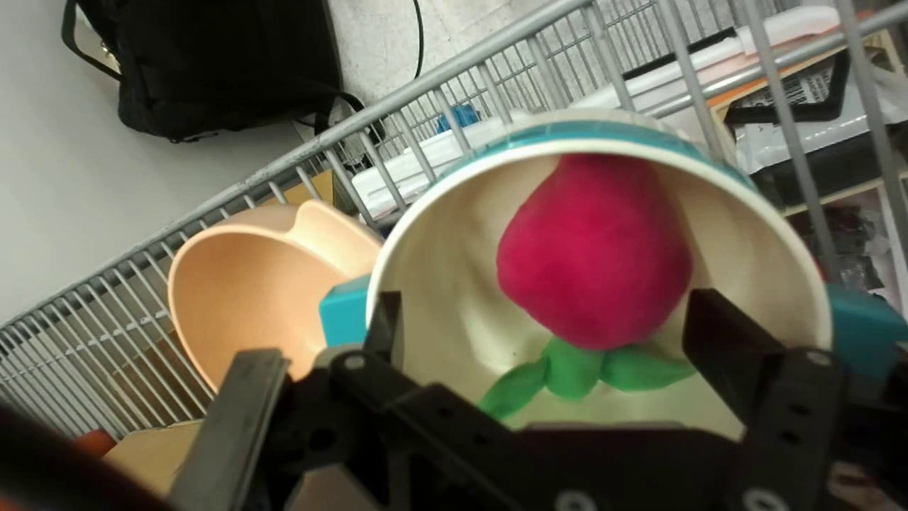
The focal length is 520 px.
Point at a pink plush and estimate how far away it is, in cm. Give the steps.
Pixel: (594, 254)
Edges: (541, 324), (659, 184)
Span in the image = √((659 − 541)² + (324 − 184)²) = 183 px
True span ≈ 5.8 cm
Depth = focal length × true span / span in the image = 520 × 5.8 / 183 = 16.5 cm
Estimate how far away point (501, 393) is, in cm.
19.0
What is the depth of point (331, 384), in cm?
11.3
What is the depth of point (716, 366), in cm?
13.7
